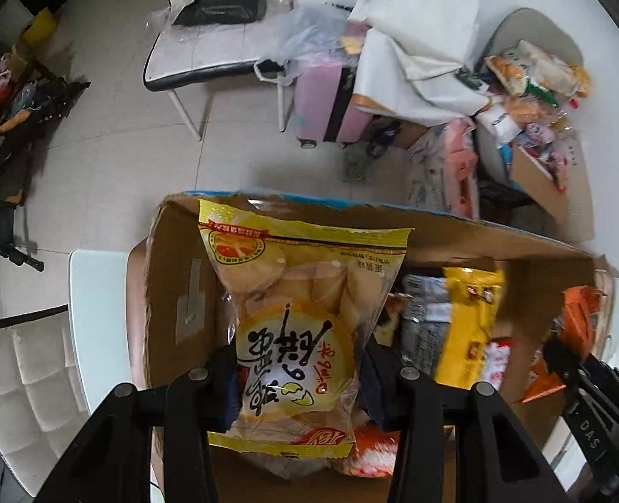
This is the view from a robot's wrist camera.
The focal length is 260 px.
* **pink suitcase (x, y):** (x=325, y=107)
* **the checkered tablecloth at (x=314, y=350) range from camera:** not in this picture
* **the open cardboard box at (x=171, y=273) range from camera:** 12.5cm
